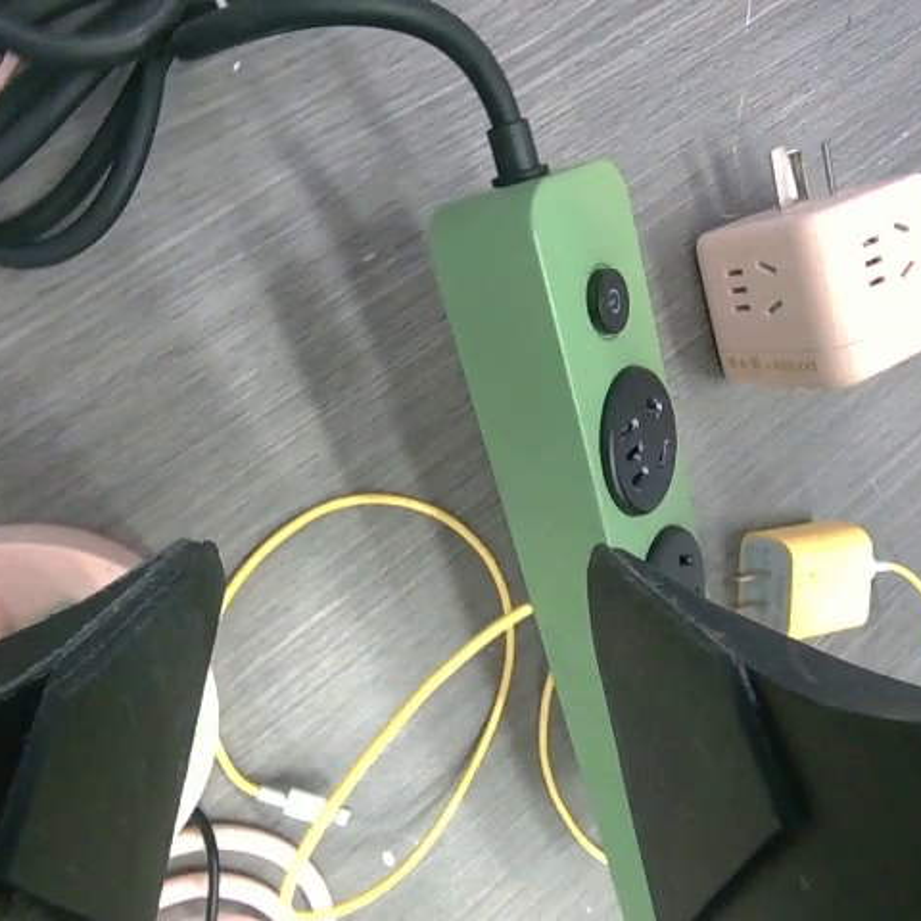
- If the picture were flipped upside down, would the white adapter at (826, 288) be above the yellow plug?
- no
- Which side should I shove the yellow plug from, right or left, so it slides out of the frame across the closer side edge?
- left
